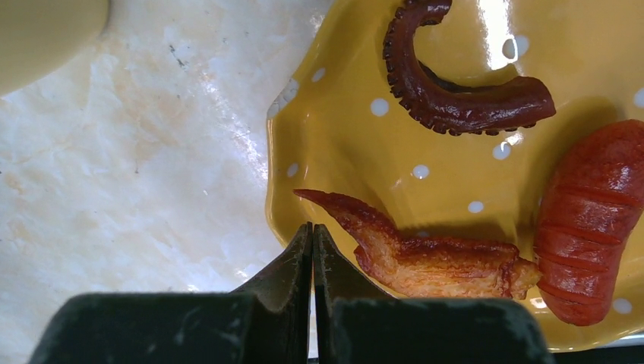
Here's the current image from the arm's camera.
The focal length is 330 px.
### what is distance of pixel (x=102, y=228) to the camera
I need it in cm. Roughly is fine. Answer in JSON.
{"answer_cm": 22}

### Give the depth of pixel (x=494, y=205) relative to the camera. I need it in cm. Roughly is fine. Answer in JSON.
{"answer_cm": 14}

### Identify whichever of pixel (x=573, y=208) and pixel (x=123, y=90) lies farther from the camera. Answer in JSON.
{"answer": "pixel (x=123, y=90)"}

### Is pixel (x=48, y=170) nearer the camera than pixel (x=427, y=26), or is it the reverse? Answer in JSON.
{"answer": "pixel (x=427, y=26)"}

### How far is it from pixel (x=48, y=170) over to pixel (x=494, y=205)? I need it in cm. Roughly is fine. Answer in JSON.
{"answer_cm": 25}

### Report the depth value at pixel (x=594, y=127). I need it in cm. Roughly is fine. Answer in JSON.
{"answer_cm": 12}

